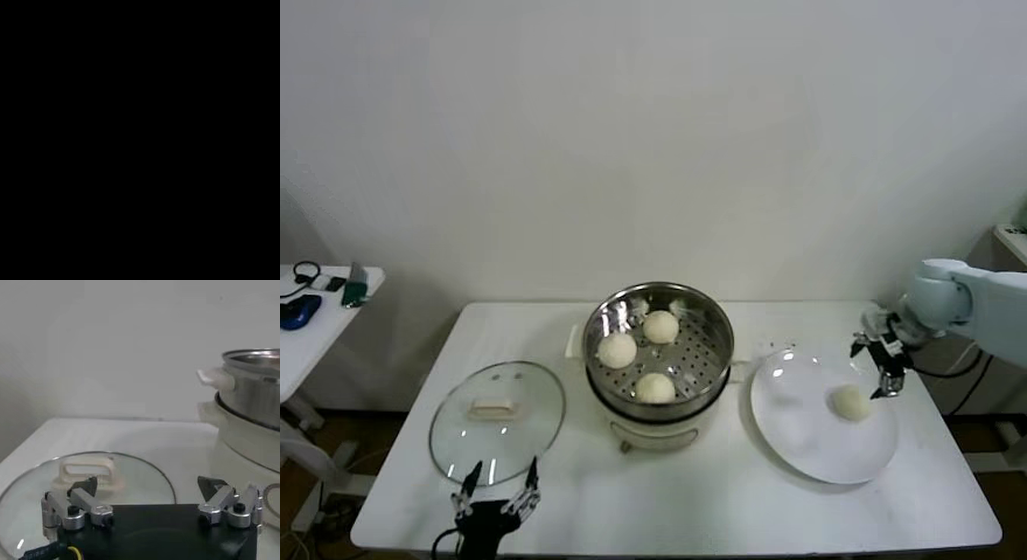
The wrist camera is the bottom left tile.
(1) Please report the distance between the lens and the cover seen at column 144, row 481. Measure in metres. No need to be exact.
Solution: 0.45 m.
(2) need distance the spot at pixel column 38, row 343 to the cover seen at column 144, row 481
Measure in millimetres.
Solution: About 491 mm apart.
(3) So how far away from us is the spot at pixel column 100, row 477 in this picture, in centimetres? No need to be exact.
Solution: The spot at pixel column 100, row 477 sits about 40 cm away.
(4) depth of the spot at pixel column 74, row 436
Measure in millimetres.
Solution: Approximately 628 mm.
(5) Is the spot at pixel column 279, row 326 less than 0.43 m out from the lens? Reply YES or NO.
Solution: NO
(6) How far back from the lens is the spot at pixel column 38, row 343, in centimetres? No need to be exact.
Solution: The spot at pixel column 38, row 343 sits about 68 cm away.
